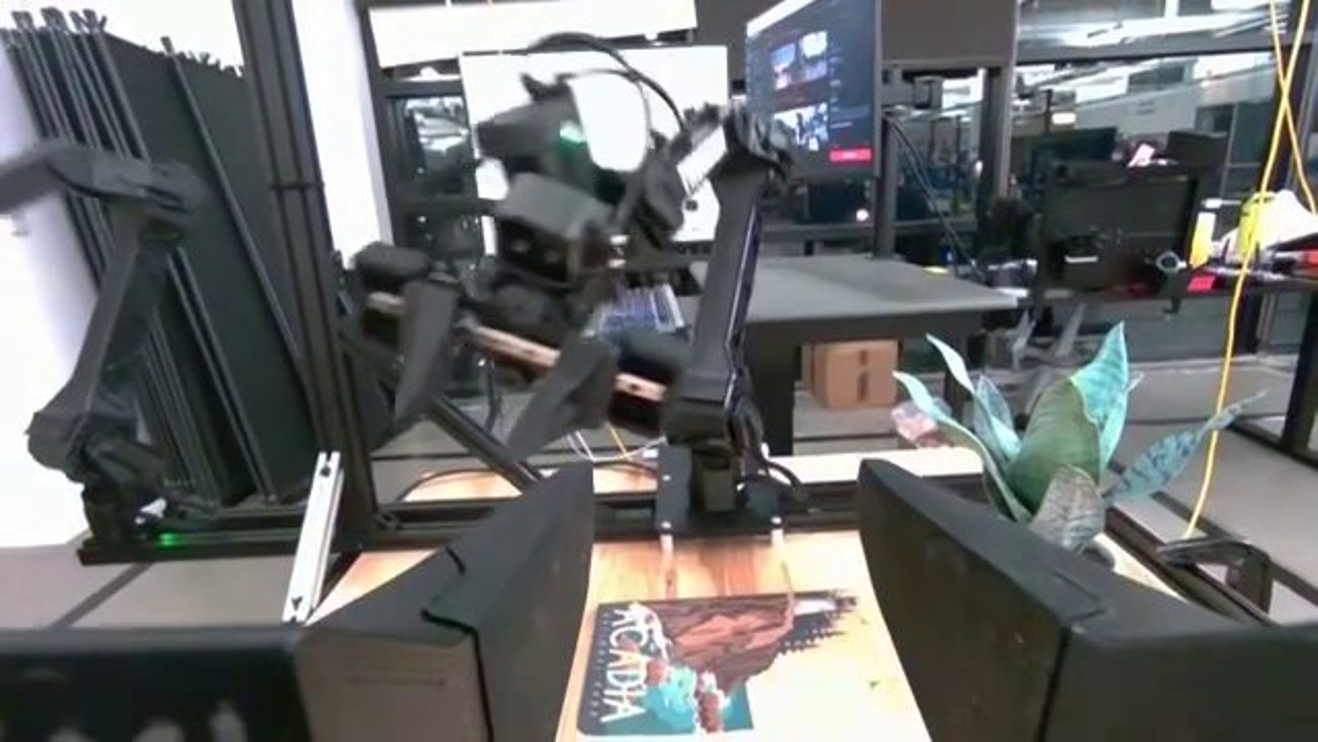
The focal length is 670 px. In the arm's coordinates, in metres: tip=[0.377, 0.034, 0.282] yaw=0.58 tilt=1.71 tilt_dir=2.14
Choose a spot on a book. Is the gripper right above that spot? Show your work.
Book: pixel (701, 660)
Where the gripper would land: below the picture
Offset right in the picture ≈ 0.000 m
Offset up in the picture ≈ 0.316 m
Picture right, in the arm's axes = (cos(yaw), sin(yaw)) = (cos(0.58), sin(0.58)) = (0.836, 0.548)
Picture up, in the arm's axes = (-sin(yaw), cos(yaw)) = (-0.548, 0.836)
Move = offset right × picture right + offset up × picture up = 0.000 × (0.836, 0.548) + 0.316 × (-0.548, 0.836) = (-0.173, 0.264) m
Goal = tip + move = (0.377, 0.034) + (-0.173, 0.264) = (0.204, 0.298) m
Length of the move = √((-0.173)² + 0.264²) = 0.316 m
Lined up (within 0.02 m)? 0.316 ≥ 0.02, so no
